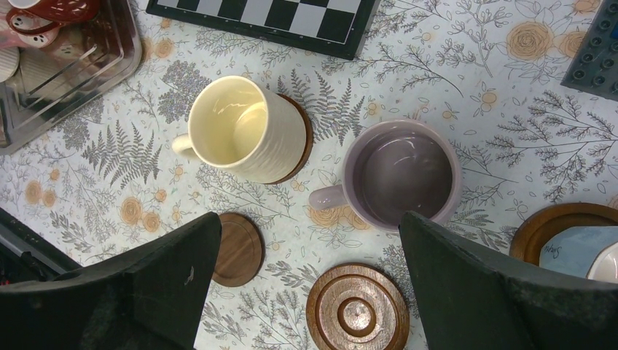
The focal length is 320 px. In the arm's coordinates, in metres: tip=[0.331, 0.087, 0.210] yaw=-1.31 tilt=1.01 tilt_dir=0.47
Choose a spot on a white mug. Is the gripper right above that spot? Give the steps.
White mug: at (245, 136)
Spot straight below the gripper: (355, 215)
Gap right in the image ≈ -0.145 m
Gap up in the image ≈ 0.093 m
Image right, in the arm's axes = (cos(yaw), sin(yaw)) = (cos(-1.31), sin(-1.31)) = (0.258, -0.966)
Image up, in the arm's axes = (-sin(yaw), cos(yaw)) = (0.966, 0.258)
Move = gap right × image right + gap up × image up = -0.145 × (0.258, -0.966) + 0.093 × (0.966, 0.258) = (0.052, 0.164) m
Goal = tip + move = (0.331, 0.087) + (0.052, 0.164) = (0.383, 0.251) m
Length of the move = √(0.052² + 0.164²) = 0.172 m
Lined up (within 0.02 m)? 0.172 ≥ 0.02, so no
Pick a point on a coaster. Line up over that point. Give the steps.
Coaster: at (357, 309)
Spot straight below the gripper: (355, 215)
Gap right in the image ≈ -0.018 m
Gap up in the image ≈ -0.101 m
Image right, in the arm's axes = (cos(yaw), sin(yaw)) = (cos(-1.31), sin(-1.31)) = (0.258, -0.966)
Image up, in the arm's axes = (-sin(yaw), cos(yaw)) = (0.966, 0.258)
Move = gap right × image right + gap up × image up = -0.018 × (0.258, -0.966) + (-0.101) × (0.966, 0.258) = (-0.102, -0.009) m
Goal = tip + move = (0.331, 0.087) + (-0.102, -0.009) = (0.229, 0.078) m
Length of the move = √((-0.102)² + (-0.009)²) = 0.102 m
Lined up before the move (within 0.02 m)? 0.102 ≥ 0.02, so no
